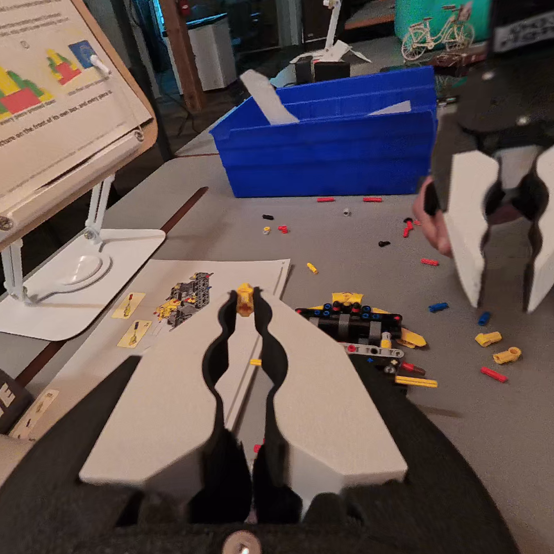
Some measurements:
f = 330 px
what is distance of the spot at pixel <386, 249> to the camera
38.8 cm
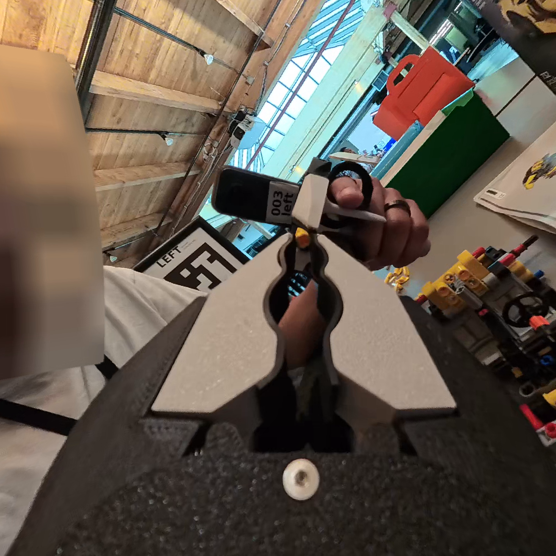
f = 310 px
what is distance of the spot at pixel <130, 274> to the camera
49.8 cm
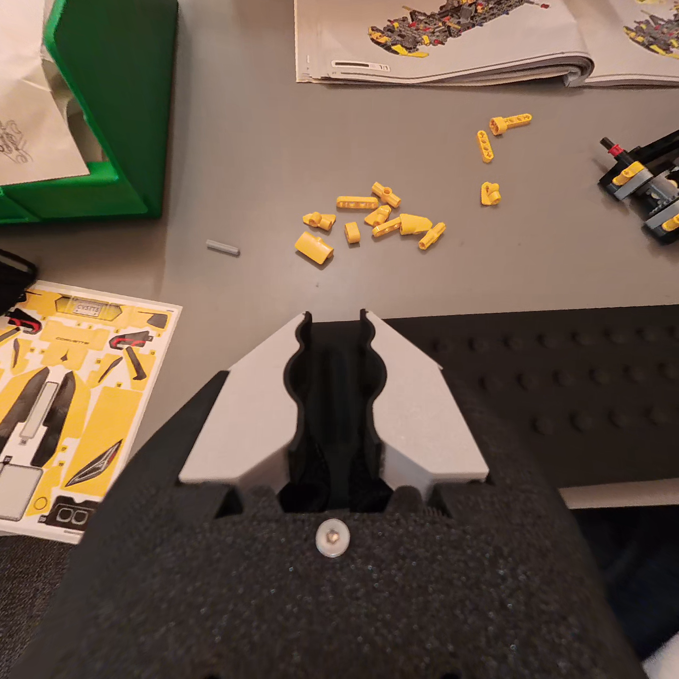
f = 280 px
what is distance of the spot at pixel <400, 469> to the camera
6.9 cm
